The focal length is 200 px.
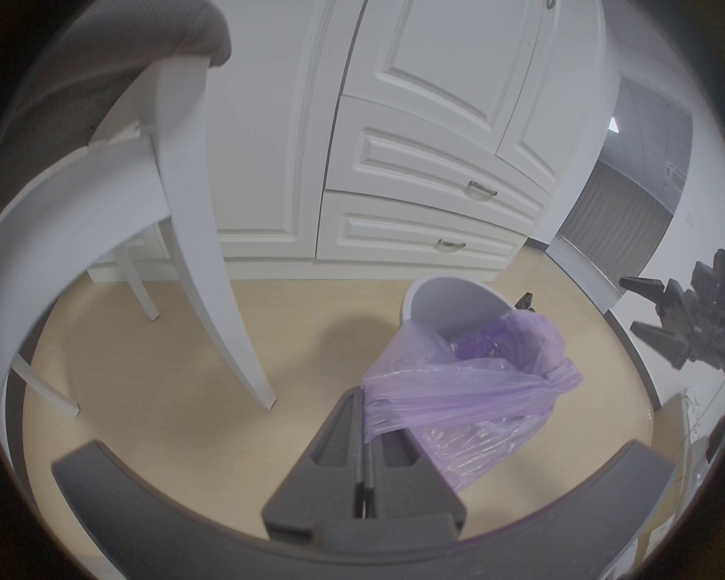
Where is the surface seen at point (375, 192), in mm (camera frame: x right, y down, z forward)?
(31, -215, 401)

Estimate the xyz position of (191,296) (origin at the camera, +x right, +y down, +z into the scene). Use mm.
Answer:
(-116, 4, 107)

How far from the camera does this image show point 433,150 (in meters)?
0.351

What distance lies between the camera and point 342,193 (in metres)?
0.390

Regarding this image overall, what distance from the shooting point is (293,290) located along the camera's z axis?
0.514 metres

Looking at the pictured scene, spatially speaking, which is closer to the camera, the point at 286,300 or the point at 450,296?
the point at 450,296

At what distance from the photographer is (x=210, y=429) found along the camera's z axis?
239mm

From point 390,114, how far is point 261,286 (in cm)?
50.1

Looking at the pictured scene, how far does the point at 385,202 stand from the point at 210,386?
535 mm

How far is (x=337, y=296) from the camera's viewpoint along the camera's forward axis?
53.7cm

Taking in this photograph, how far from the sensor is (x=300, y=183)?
1.156 feet

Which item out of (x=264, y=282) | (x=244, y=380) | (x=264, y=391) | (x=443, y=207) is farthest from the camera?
(x=264, y=282)

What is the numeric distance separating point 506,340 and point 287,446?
390 mm

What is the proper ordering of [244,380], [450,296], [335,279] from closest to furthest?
[244,380]
[450,296]
[335,279]

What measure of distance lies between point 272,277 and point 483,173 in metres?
0.629

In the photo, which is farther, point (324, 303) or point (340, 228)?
point (324, 303)

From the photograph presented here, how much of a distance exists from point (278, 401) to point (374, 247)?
1.388 ft

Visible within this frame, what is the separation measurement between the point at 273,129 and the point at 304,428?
0.530 m

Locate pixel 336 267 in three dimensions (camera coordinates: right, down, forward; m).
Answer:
(-0.071, -0.067, 0.543)

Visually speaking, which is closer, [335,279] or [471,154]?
[471,154]

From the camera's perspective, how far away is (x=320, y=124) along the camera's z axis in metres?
0.279

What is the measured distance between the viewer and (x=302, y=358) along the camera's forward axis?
0.388 metres

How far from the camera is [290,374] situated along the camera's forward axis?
1.173 ft
